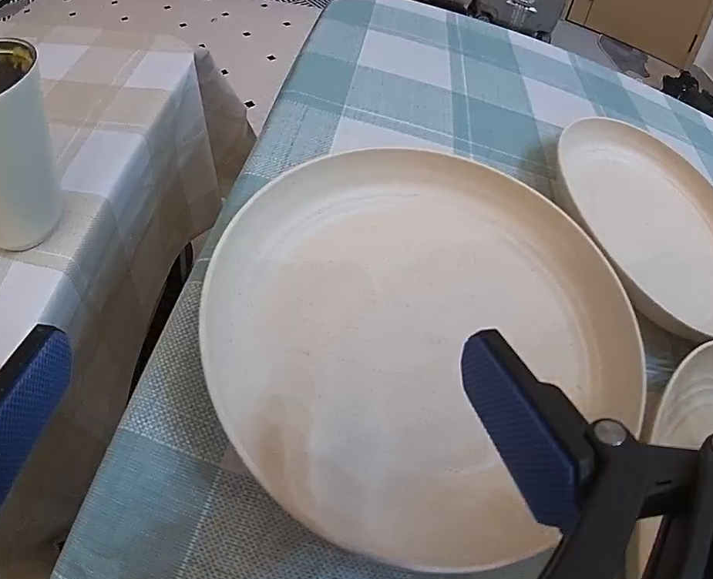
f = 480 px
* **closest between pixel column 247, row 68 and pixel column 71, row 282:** pixel column 71, row 282
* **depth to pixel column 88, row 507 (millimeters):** 161
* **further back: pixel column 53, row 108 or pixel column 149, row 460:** pixel column 53, row 108
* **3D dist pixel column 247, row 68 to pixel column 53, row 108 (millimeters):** 1137
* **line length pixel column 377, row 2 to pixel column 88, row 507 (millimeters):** 589
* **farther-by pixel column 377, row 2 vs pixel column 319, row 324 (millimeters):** 268
